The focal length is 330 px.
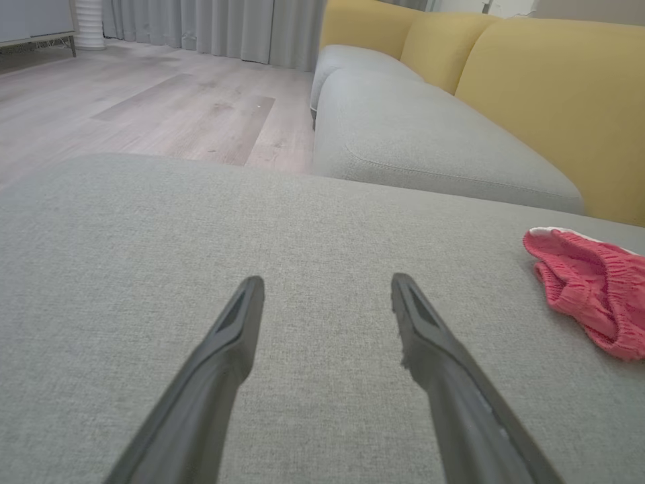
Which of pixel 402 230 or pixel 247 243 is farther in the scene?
pixel 402 230

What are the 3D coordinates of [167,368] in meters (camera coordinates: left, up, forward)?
(0.086, -0.070, 0.178)

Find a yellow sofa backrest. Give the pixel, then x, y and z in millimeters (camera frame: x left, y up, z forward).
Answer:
(600,101), at (-648, 328, 744)

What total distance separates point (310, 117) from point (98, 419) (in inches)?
82.66

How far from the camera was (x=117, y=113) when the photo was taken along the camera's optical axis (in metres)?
1.56

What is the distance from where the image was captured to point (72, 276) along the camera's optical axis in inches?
8.81

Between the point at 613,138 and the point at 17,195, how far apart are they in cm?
102.7

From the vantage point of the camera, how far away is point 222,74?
2.65 metres

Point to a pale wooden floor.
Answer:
(97, 114)

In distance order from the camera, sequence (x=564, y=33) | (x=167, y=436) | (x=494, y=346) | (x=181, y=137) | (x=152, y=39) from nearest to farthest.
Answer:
(x=167, y=436), (x=494, y=346), (x=564, y=33), (x=181, y=137), (x=152, y=39)

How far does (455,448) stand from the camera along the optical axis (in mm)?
63

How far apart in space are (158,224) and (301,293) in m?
0.14

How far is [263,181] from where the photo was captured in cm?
39.1

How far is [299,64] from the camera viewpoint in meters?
3.49

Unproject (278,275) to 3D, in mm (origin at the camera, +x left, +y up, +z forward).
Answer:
(33, -26, 249)

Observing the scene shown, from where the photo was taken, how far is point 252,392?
0.17m

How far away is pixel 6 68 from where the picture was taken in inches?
75.12

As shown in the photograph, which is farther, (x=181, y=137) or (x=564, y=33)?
(x=181, y=137)

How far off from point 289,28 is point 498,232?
12.031 feet
